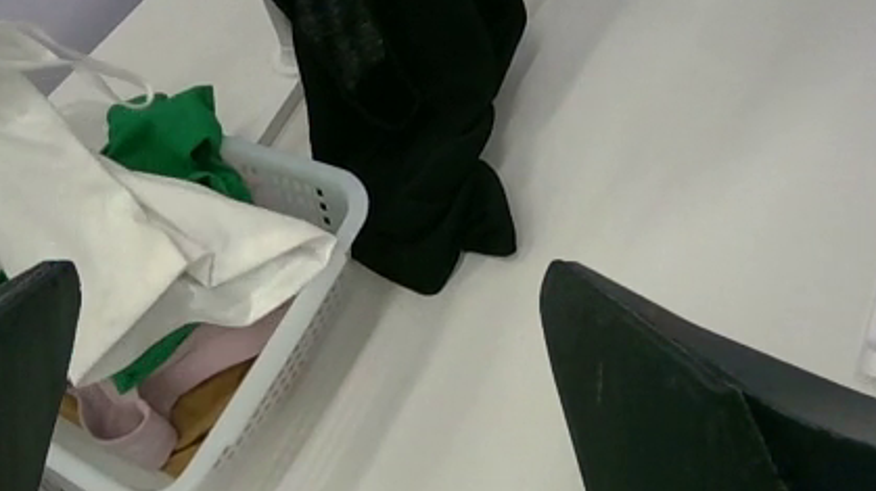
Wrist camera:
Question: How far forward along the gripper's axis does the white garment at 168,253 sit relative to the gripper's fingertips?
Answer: roughly 22.2 cm

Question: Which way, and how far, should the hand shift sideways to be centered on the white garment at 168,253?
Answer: left 9.5 cm

